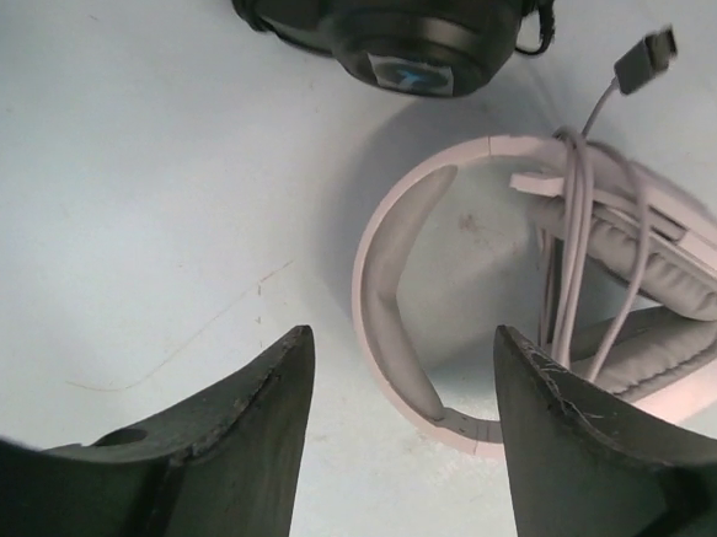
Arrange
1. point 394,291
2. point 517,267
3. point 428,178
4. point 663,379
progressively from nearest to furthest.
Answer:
point 663,379 → point 428,178 → point 394,291 → point 517,267

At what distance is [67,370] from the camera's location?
356mm

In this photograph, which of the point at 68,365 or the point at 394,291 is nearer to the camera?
the point at 394,291

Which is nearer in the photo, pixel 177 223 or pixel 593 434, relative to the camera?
pixel 593 434

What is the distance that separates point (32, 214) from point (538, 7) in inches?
12.41

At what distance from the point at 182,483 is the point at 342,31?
225 millimetres

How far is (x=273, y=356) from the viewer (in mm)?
114

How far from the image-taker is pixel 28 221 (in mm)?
344

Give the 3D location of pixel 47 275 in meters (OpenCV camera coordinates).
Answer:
(-0.192, 0.005, 0.348)

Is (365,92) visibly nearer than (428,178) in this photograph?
No

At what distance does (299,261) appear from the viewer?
0.336 metres

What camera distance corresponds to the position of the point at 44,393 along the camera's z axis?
360 millimetres

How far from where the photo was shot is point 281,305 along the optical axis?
0.341 m

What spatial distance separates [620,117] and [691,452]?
30.0 cm

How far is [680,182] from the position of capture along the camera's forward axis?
0.312 m

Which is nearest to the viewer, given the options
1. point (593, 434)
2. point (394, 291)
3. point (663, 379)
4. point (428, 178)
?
point (593, 434)

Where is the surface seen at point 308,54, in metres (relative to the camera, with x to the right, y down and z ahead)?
(-0.029, -0.127, 0.318)

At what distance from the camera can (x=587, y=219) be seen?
23.1 cm

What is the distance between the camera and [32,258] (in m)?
0.348

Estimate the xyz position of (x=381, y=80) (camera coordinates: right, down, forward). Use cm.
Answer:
(1.3, -9.9, 27.9)

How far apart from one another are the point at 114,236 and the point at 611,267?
0.288 m

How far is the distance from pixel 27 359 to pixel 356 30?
0.955 ft

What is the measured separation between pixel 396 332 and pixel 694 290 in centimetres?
15.3
